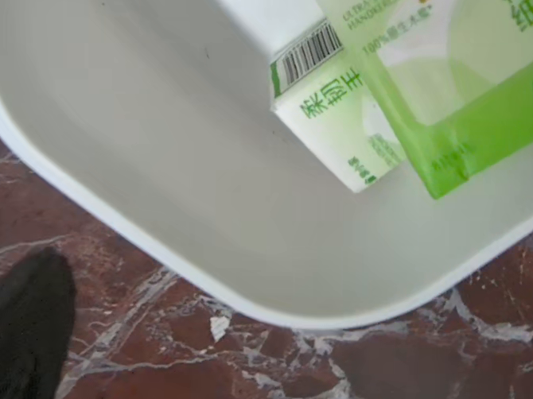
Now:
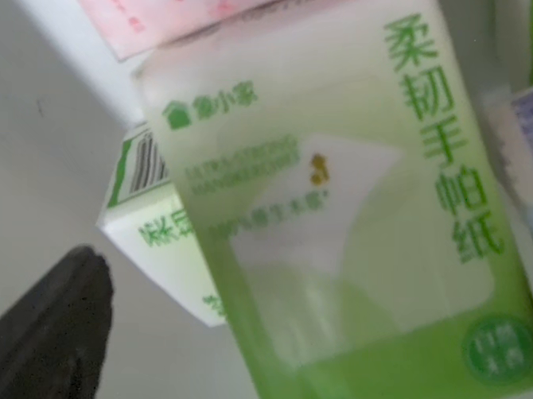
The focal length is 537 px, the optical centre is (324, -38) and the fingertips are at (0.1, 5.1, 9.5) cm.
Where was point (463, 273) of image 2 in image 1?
[523, 37]
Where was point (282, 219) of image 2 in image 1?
[406, 30]
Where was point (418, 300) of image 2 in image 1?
[499, 62]
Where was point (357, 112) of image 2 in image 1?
out of view
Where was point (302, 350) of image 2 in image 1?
[435, 113]
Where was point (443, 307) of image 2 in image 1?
[516, 63]
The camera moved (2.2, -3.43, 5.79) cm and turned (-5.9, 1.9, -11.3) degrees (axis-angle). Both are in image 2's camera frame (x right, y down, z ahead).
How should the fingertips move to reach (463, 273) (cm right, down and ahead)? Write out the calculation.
Same point in image 1: (523, 37)
Lens distortion: small
With the camera's turn undone = (523, 37) rotated by (5.9, -1.9, 11.3) degrees = (488, 16)
Parallax in y = 16 - 273 = -257 px
Pixels from centre = 16 - (-38) = 54 px
Depth = (focal length * move down - pixels from centre * move ahead) / parallax = (537 * (-3.43) - 54 * 5.79) / (-257) = (-1841.91 - 312.66) / (-257) = -2154.57 / (-257) = 8.4 cm
Right of the camera: about 2.2 cm
Down from the camera: about 4.5 cm
Offset = (right, down, depth) - fingertips = (2.2, 4.5, 8.4) - (0.1, 5.1, 9.5) = (2.1, -0.6, -1.1) cm
Between the fingers? maybe
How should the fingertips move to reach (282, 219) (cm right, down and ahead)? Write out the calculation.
Same point in image 1: (406, 30)
Lens distortion: small
With the camera's turn undone = (406, 30) rotated by (5.9, -1.9, 11.3) degrees = (378, -13)
Parallax in y = -13 - 219 = -232 px
Pixels from centre = -13 - (-38) = 25 px
Depth = (focal length * move down - pixels from centre * move ahead) / parallax = (537 * (-3.43) - 25 * 5.79) / (-232) = (-1841.91 - 144.75) / (-232) = -1986.66 / (-232) = 8.6 cm
Right of the camera: about -0.7 cm
Down from the camera: about 3.8 cm
Offset = (right, down, depth) - fingertips = (-0.7, 3.8, 8.6) - (0.1, 5.1, 9.5) = (-0.8, -1.3, -0.9) cm
Between the fingers? maybe
